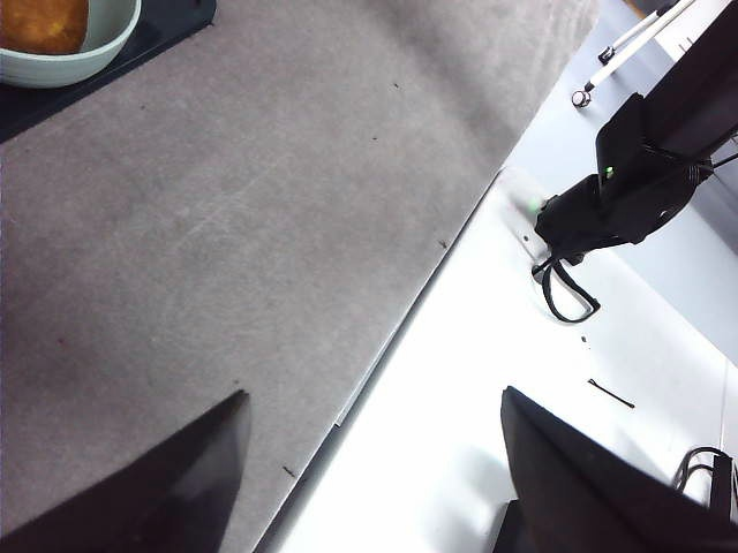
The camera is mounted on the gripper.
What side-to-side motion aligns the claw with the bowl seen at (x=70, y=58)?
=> Left by 17.0 centimeters
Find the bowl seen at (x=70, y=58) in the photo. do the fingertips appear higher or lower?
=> Lower
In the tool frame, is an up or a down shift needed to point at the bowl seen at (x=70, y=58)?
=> Up
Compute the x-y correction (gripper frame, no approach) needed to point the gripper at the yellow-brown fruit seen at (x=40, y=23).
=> Left by 19.2 centimeters, up by 10.2 centimeters
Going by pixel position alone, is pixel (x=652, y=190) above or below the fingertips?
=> Above
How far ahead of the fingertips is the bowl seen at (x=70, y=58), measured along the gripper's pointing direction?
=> 20.8 centimeters
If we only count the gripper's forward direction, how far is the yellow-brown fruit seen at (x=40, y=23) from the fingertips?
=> 22.3 centimeters
